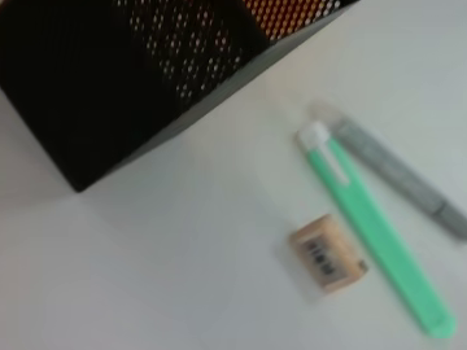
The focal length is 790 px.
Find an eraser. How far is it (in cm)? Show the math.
Position in the image: (328, 253)
Endpoints: (306, 224), (349, 285)
Span in the image = √((349 − 306)² + (285 − 224)²) = 75 px
Real span ≈ 3.3 cm
Distance from the camera = focal length × real span ÷ span in the image = 790 × 3.3 ÷ 75 = 34.8 cm
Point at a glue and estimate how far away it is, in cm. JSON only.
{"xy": [406, 180], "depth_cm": 44.5}
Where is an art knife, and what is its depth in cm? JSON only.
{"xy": [375, 230], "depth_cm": 40.2}
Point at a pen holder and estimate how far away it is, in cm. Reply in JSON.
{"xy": [164, 8], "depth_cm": 24.7}
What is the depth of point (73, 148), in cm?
28.9
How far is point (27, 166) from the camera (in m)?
0.290
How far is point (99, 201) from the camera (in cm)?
30.4
